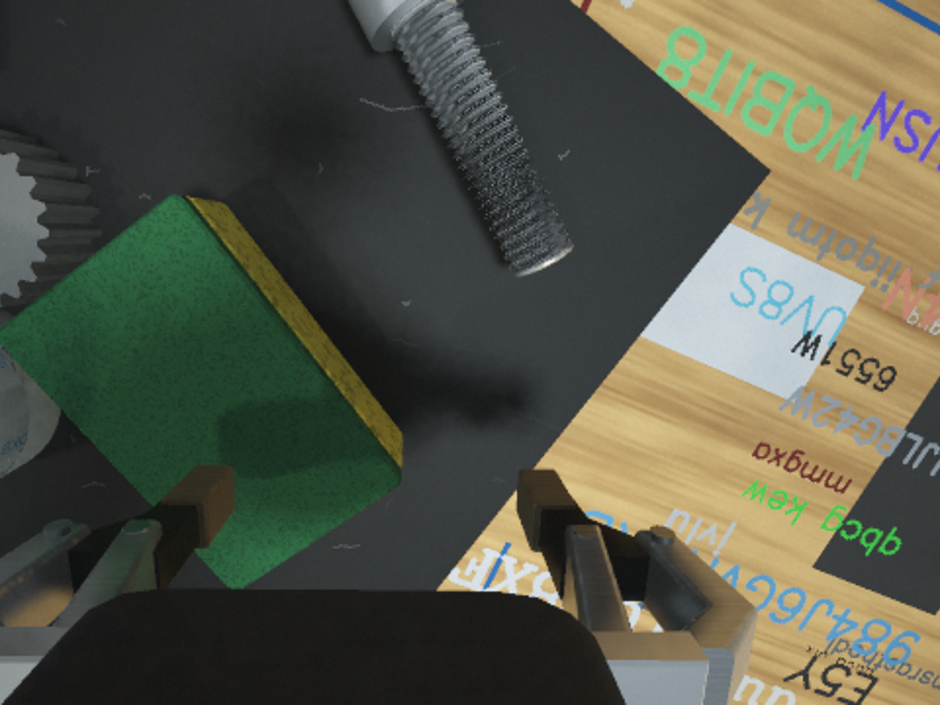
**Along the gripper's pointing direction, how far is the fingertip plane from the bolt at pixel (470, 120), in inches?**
1.0 in

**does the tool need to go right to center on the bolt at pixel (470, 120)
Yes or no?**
Yes

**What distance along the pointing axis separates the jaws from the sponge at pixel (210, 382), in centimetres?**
1.3 cm

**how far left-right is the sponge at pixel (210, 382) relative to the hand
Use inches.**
1.8 in to the left

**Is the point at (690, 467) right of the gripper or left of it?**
Right

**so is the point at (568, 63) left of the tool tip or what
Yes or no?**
No

